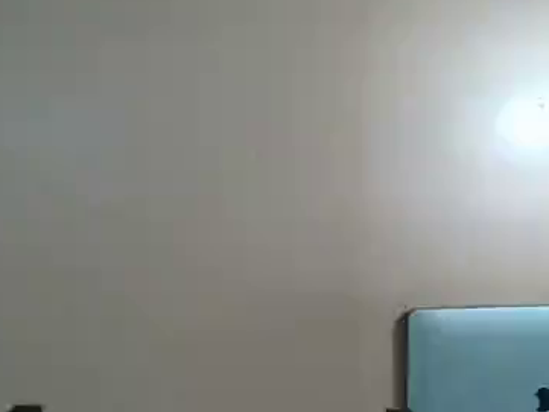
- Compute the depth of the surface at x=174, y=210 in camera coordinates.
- 61.5 centimeters
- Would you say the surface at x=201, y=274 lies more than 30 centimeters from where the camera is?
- yes
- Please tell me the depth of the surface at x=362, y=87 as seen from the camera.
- 61.5 centimeters
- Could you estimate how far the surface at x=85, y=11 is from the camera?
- 60.0 centimeters
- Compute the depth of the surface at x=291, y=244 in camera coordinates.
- 62.2 centimeters
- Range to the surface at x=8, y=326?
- 61.5 centimeters
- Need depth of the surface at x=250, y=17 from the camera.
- 60.7 centimeters
